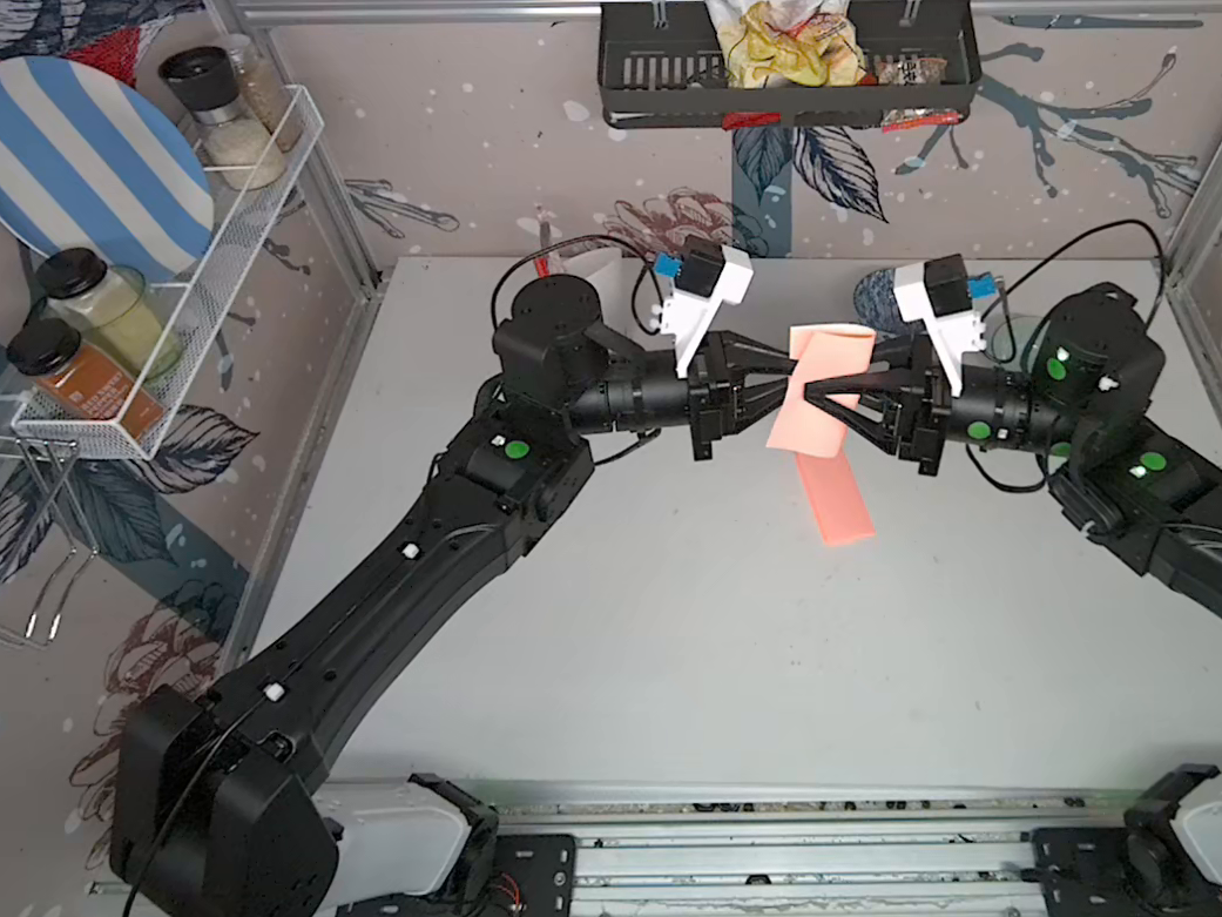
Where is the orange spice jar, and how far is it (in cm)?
(95, 385), 63.4 cm
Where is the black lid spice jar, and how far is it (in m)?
(238, 153), 0.842 m
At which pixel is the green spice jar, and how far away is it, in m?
(112, 308), 0.656 m
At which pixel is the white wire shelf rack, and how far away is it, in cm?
(175, 356), 72.3 cm
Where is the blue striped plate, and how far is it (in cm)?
(122, 183), 75.3 cm
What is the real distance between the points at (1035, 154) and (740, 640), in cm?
75.7
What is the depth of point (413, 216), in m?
1.216
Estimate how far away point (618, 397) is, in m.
0.598
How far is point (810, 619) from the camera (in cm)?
90.3
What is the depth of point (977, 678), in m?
0.870
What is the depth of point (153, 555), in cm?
84.4
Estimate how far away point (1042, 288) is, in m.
1.212
